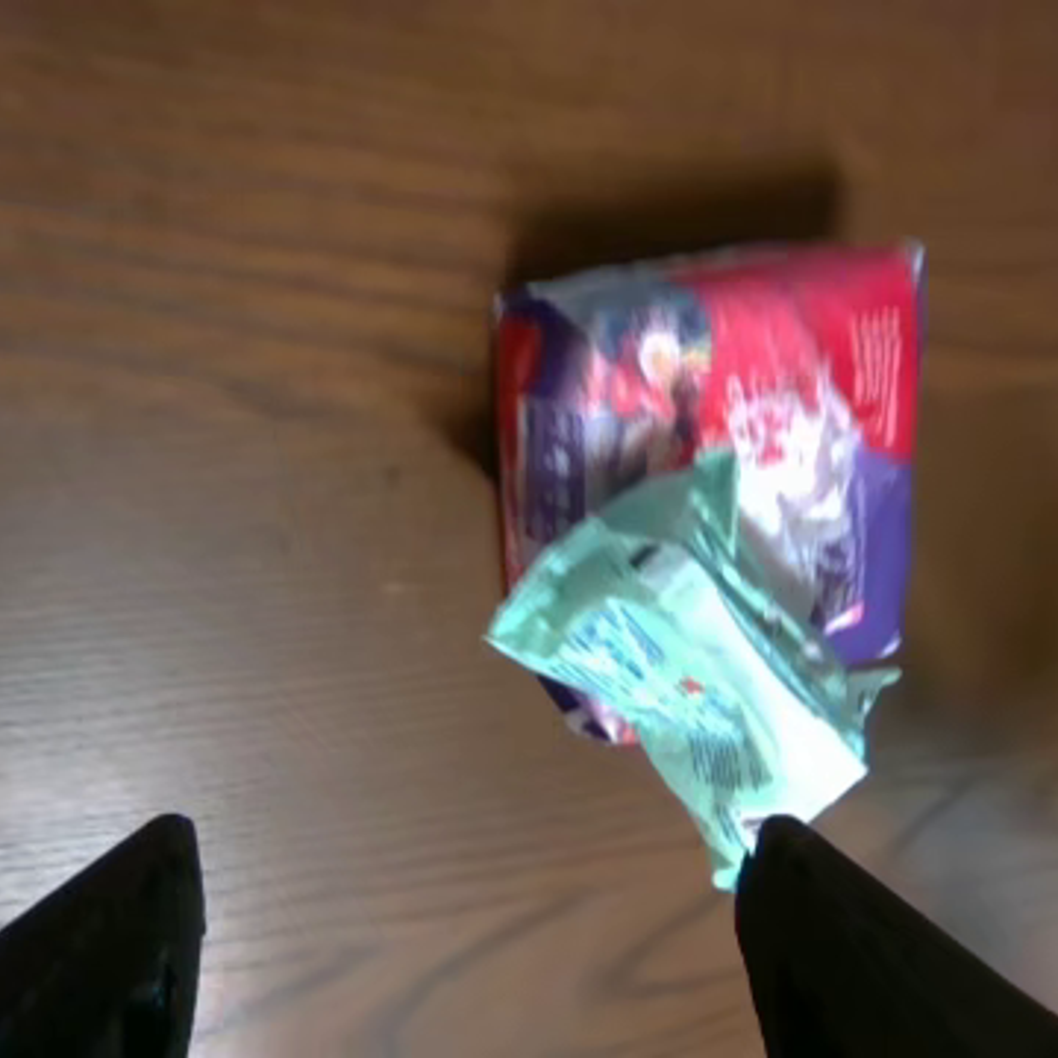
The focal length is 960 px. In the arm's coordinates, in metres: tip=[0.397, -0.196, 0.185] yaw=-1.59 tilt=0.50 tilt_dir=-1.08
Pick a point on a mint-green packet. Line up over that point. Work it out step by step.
Mint-green packet: at (650, 615)
Where the gripper would land: (163, 511)
Gap right in the picture ≈ 0.101 m
Gap up in the picture ≈ -0.016 m
Picture right, in the arm's axes = (cos(yaw), sin(yaw)) = (cos(-1.59), sin(-1.59)) = (-0.019, -1.000)
Picture up, in the arm's axes = (-sin(yaw), cos(yaw)) = (1.000, -0.019)
Move = gap right × picture right + gap up × picture up = 0.101 × (-0.019, -1.000) + (-0.016) × (1.000, -0.019) = (-0.018, -0.101) m
Goal = tip + move = (0.397, -0.196) + (-0.018, -0.101) = (0.379, -0.297) m
Distance to move = √((-0.018)² + (-0.101)²) = 0.103 m
Lined up before the move (within 0.02 m)? 0.103 ≥ 0.02, so no
